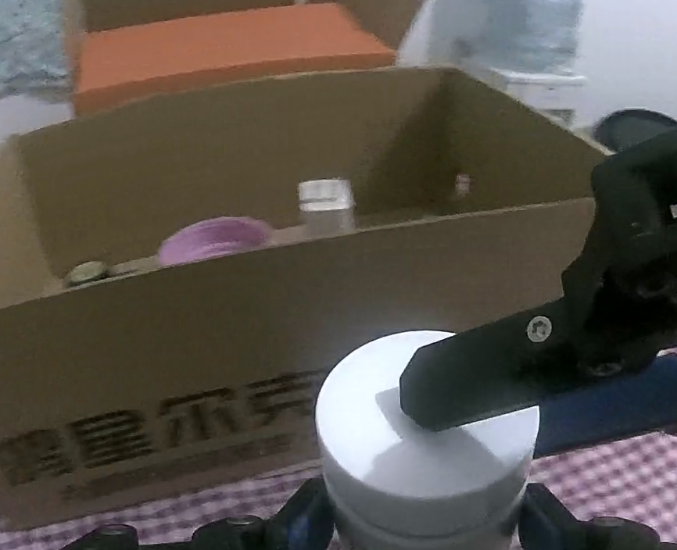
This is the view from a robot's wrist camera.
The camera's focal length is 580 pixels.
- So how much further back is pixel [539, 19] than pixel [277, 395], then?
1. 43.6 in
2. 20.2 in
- 1. 43.6 in
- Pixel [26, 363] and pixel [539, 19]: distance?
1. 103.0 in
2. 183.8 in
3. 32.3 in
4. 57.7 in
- 4. 57.7 in
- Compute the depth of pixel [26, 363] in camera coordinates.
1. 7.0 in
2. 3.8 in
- 1. 7.0 in
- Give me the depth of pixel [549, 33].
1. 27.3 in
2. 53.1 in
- 2. 53.1 in
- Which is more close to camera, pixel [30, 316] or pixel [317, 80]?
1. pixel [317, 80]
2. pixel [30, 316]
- 2. pixel [30, 316]
